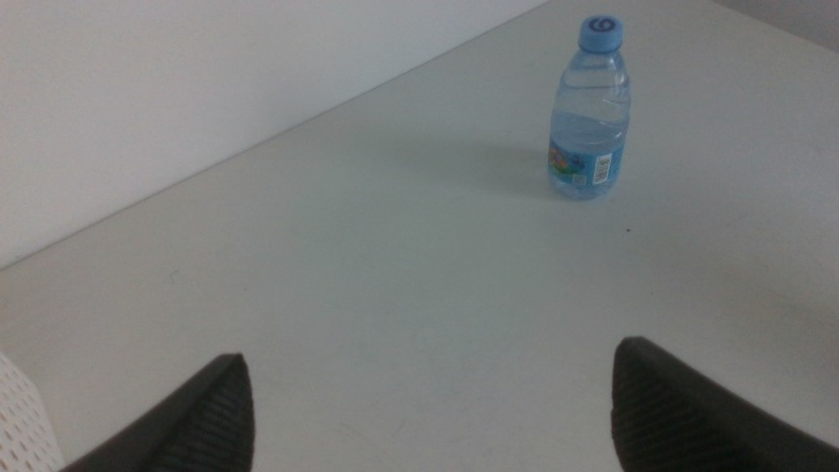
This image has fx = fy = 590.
Camera-to-dustbin located at <21, 420> range in cm?
40.3
How far to the side of the end effector does the dustbin located at <21, 420> lie in cm? Use signs: + is right.
-27.5
Check the wrist cam and decide if the hand goes up or down to aim at the dustbin located at <21, 420>.
down
